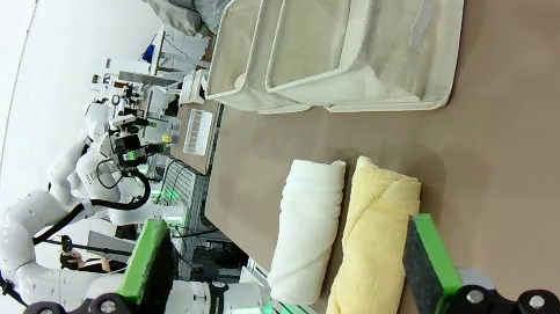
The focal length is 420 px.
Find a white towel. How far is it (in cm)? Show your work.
Position in the image: (307, 226)
Edge pixels: (294, 304), (318, 162)
Size in the image = √((318 − 294)² + (304 − 162)²) = 144 px
True size ≈ 20.6 cm
Distance = focal length × true size ÷ size in the image = 420 × 20.6 ÷ 144 = 60.1 cm
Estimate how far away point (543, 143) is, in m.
0.335
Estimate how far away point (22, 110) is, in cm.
443.4
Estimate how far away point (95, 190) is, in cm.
111.7
